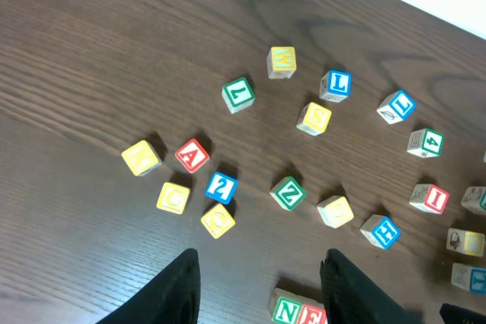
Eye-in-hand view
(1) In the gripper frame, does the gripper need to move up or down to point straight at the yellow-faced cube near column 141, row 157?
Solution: Down.
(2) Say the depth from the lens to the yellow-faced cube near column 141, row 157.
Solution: 32.6 cm.
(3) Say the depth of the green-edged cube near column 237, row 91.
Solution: 35.0 cm.
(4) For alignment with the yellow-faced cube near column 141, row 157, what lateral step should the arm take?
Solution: 13.0 cm left.
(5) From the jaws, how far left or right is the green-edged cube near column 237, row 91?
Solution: 2.5 cm left.
